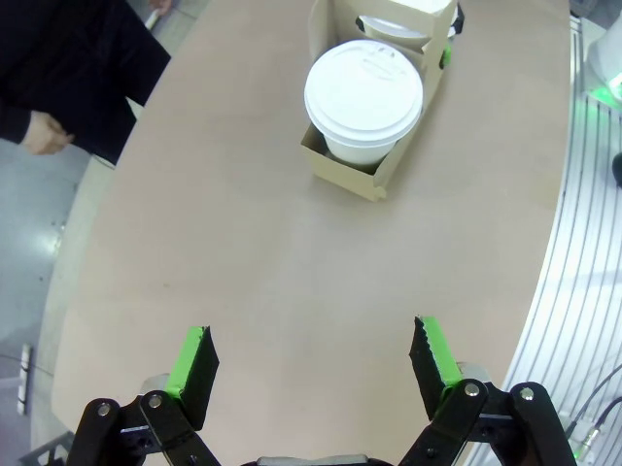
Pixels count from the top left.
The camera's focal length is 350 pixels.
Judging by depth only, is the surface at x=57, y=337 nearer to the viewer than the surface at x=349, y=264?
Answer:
No.
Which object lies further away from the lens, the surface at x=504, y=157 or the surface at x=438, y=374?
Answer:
The surface at x=504, y=157.
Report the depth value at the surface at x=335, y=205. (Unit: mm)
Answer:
Roughly 413 mm.
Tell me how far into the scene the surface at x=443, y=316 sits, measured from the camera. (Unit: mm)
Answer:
Roughly 372 mm.
